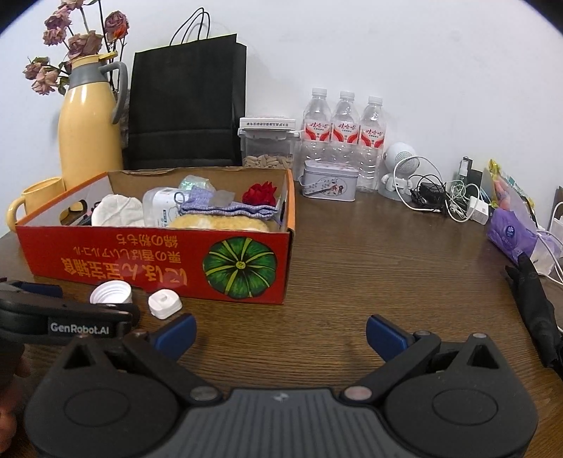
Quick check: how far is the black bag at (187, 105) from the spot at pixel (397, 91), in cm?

47.6 cm

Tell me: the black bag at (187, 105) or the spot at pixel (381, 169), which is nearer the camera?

the black bag at (187, 105)

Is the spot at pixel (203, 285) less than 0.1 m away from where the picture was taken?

no

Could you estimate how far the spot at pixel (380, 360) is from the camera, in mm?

168 mm

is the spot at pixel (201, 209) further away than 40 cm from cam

no

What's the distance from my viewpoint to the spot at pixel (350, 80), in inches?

20.7 in

